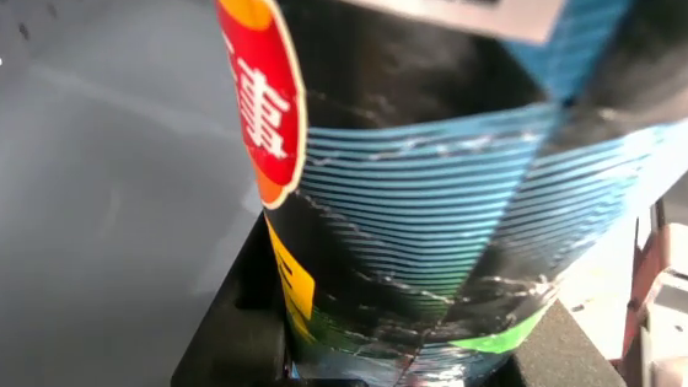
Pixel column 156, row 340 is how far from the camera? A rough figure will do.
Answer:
6 inches.
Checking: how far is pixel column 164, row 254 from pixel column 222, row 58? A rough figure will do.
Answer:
5 inches.
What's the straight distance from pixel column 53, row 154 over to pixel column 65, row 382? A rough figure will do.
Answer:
4 inches.
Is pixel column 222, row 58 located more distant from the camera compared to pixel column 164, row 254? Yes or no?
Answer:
Yes.
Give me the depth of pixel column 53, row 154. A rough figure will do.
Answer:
7 inches.
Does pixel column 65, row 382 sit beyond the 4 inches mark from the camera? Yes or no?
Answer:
Yes.
